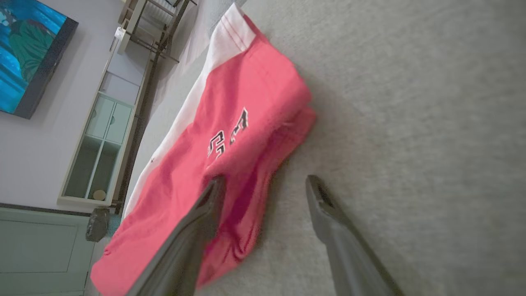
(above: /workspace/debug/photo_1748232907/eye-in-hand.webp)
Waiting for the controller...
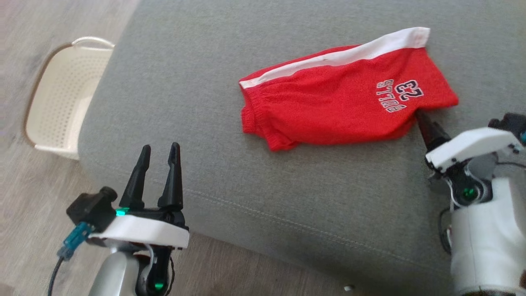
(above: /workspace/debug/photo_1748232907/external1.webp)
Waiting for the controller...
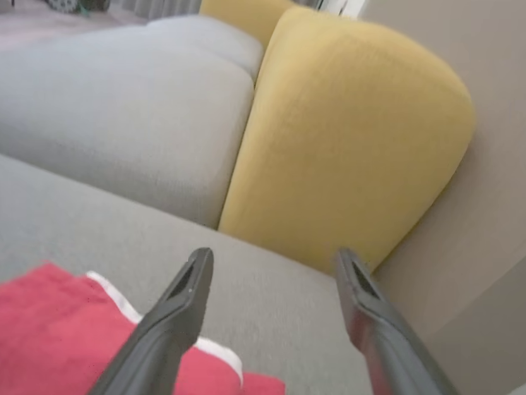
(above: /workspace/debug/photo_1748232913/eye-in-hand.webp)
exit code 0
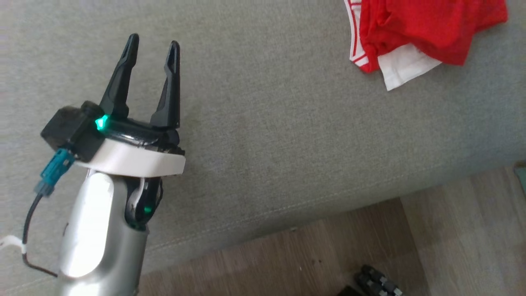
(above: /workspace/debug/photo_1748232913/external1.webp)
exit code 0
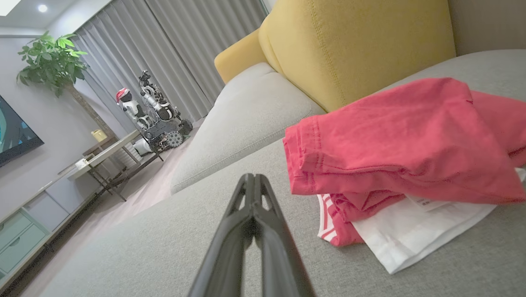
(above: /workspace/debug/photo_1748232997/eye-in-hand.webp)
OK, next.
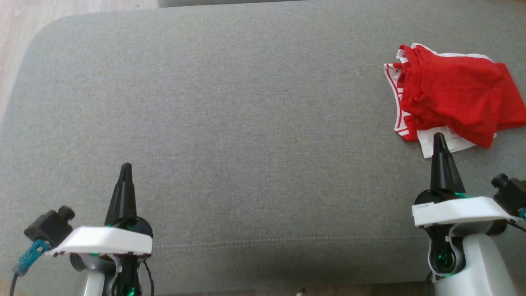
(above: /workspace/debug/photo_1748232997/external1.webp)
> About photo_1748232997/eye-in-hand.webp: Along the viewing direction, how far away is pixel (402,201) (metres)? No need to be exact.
0.21
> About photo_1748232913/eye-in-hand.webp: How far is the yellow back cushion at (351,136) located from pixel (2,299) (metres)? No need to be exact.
0.42
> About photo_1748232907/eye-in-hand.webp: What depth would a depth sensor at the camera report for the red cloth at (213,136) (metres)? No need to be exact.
0.17
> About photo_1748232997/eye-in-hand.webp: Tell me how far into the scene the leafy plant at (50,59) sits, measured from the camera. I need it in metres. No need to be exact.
2.63
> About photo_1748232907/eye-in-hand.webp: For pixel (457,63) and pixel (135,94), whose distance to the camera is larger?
pixel (135,94)
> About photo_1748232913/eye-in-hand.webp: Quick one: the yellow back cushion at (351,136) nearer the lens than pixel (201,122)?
yes
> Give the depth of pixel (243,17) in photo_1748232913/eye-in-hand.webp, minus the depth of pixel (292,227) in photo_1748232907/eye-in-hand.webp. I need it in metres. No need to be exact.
2.41
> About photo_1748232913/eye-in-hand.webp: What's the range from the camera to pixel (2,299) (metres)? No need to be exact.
0.19
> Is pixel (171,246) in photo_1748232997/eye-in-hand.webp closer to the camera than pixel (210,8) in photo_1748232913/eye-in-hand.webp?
yes
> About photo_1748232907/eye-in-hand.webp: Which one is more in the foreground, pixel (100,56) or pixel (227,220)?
pixel (227,220)
